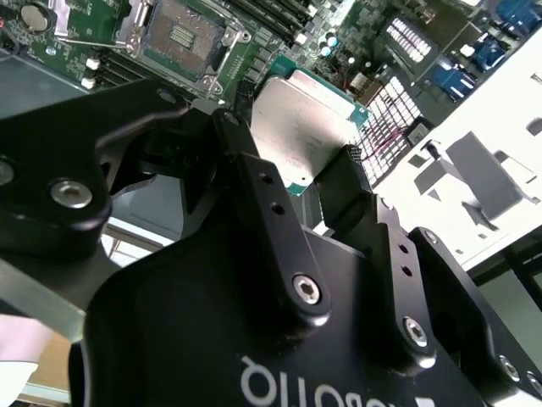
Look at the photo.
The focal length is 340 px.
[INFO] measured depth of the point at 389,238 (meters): 0.102
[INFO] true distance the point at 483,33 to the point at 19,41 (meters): 0.373
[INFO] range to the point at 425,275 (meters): 0.116
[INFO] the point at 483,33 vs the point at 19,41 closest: point at 483,33
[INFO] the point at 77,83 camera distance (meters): 0.325
